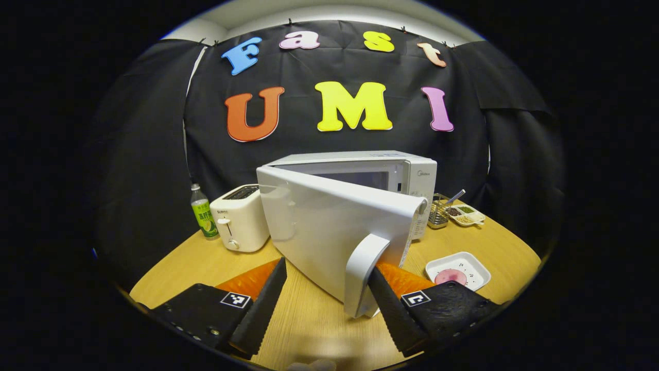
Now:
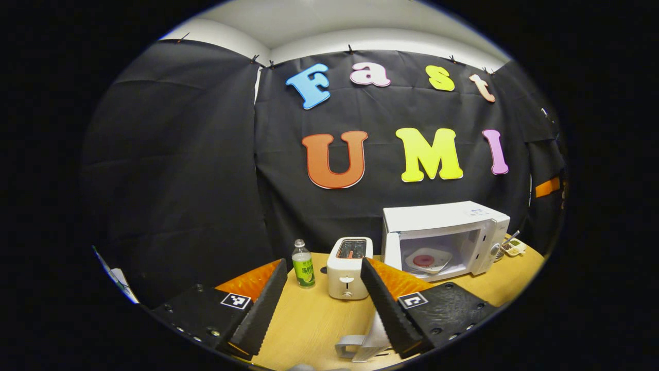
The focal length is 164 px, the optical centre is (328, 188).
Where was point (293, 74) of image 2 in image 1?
[230, 49]
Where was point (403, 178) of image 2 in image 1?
[320, 127]
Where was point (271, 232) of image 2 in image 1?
hidden
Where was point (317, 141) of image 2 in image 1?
[238, 100]
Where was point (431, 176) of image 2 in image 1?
[352, 126]
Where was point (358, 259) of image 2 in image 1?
[241, 200]
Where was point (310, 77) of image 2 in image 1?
[243, 49]
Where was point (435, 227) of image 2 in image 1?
[314, 159]
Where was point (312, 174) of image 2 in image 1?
[231, 130]
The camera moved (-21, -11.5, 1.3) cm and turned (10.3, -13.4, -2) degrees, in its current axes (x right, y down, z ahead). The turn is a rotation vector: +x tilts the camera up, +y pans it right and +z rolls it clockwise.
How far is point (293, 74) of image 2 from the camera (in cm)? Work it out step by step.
Same point in image 1: (230, 49)
Lens distortion: too large to triangulate
Depth ≈ 73.4 cm
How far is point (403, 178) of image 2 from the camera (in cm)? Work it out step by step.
Same point in image 1: (320, 127)
Lens distortion: too large to triangulate
Depth ≈ 69.3 cm
